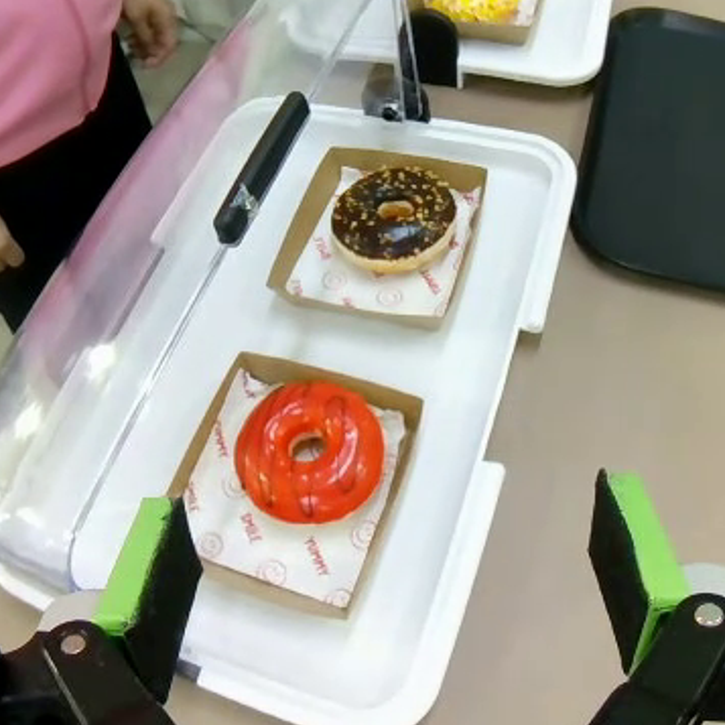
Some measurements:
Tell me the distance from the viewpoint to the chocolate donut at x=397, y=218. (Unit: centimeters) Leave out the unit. 54.1
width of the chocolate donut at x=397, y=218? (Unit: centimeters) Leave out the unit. 9.2
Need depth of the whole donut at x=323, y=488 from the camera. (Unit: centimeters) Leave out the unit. 41.8
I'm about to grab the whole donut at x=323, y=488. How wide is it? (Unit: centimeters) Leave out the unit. 8.9
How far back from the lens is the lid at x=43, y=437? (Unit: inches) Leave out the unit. 12.1
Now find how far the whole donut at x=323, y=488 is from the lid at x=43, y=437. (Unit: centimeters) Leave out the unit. 17.4
